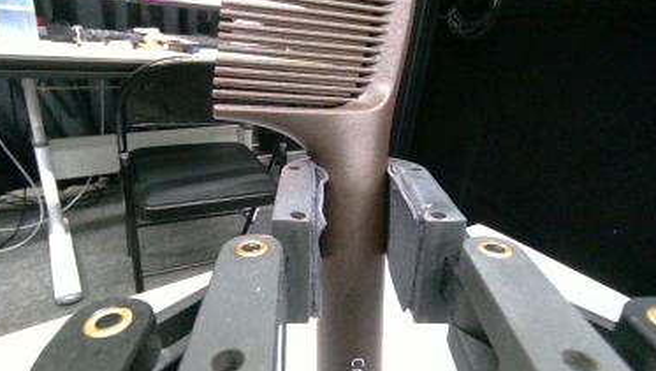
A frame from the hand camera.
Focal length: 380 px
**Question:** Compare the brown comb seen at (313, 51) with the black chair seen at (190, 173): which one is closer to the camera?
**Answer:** the brown comb

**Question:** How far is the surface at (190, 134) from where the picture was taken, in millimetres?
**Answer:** roughly 1455 mm

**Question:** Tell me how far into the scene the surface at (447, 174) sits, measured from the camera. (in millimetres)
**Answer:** roughly 1431 mm

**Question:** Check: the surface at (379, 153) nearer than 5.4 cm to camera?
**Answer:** no

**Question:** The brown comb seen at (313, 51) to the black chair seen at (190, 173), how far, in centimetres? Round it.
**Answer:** roughly 108 cm

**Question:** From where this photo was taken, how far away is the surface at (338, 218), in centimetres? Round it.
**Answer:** roughly 10 cm

